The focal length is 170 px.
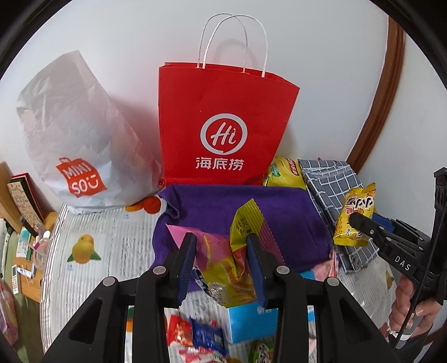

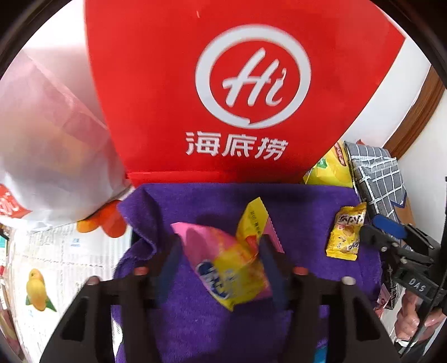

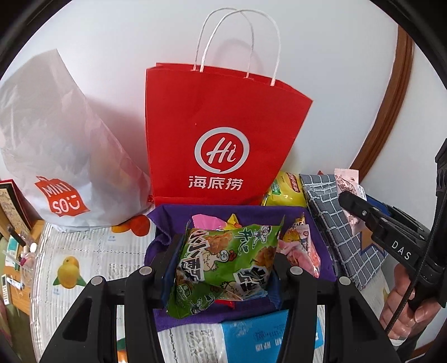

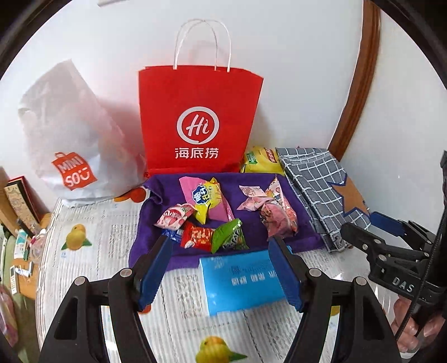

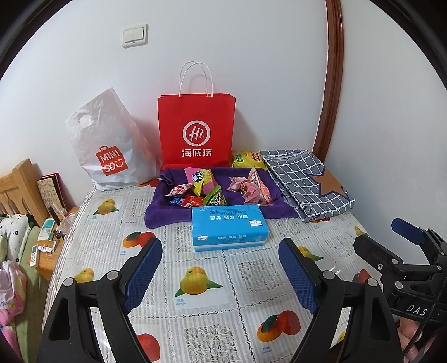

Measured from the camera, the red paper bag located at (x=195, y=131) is 19.4 in away.
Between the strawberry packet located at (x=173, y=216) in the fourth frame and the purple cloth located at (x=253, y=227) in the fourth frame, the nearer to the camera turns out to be the strawberry packet.
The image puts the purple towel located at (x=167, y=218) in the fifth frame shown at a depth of 15.5 in.
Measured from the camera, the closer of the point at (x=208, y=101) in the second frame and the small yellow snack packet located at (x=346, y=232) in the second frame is the point at (x=208, y=101) in the second frame.
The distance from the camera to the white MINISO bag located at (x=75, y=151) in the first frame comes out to 7.3 in.
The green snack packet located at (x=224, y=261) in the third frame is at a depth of 3.3 in.
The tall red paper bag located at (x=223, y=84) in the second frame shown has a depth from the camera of 3.8 in.
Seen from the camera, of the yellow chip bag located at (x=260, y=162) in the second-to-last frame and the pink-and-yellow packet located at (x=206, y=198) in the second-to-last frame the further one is the yellow chip bag.
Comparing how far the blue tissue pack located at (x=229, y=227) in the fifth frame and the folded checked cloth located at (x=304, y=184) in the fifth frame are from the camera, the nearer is the blue tissue pack.
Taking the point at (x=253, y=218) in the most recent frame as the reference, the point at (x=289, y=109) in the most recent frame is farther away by 10.3 in.
